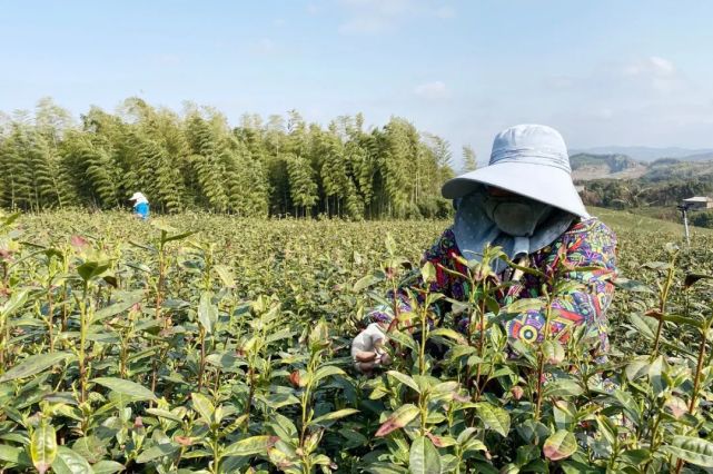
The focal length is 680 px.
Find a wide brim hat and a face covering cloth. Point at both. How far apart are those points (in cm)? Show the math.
Wide brim hat: pixel (525, 169), depth ≈ 159.3 cm
Face covering cloth: pixel (505, 225), depth ≈ 170.8 cm
Gap in the image plane ≈ 13.1 cm
Depth gap = 170.8 - 159.3 = 11.5 cm
Distance = sqrt(gap in the image plane^2 + depth gap^2) = sqrt(13.1^2 + 11.5^2) = 17.4 cm
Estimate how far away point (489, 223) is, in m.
1.759
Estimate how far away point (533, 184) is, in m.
1.549
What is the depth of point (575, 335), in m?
1.223
